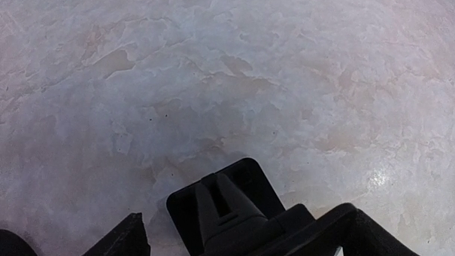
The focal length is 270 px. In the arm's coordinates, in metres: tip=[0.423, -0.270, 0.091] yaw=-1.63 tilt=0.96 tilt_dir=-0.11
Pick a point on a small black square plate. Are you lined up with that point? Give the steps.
Small black square plate: pixel (259, 186)
Where the gripper would land if lowered straight down: (244, 227)
Offset right in the image ≈ 0.015 m
Offset up in the image ≈ 0.029 m
Image right, in the arm's axes = (cos(yaw), sin(yaw)) = (cos(-1.63), sin(-1.63)) = (-0.059, -0.998)
Image up, in the arm's axes = (-sin(yaw), cos(yaw)) = (0.998, -0.059)
Move = offset right * image right + offset up * image up = 0.015 * (-0.059, -0.998) + 0.029 * (0.998, -0.059) = (0.028, -0.017) m
New position = tip + move = (0.423, -0.270) + (0.028, -0.017) = (0.451, -0.287) m
Distance to move = sqrt(0.028^2 + (-0.017)^2) = 0.033 m
Lined up (within 0.02 m)? 0.033 >= 0.02, so no
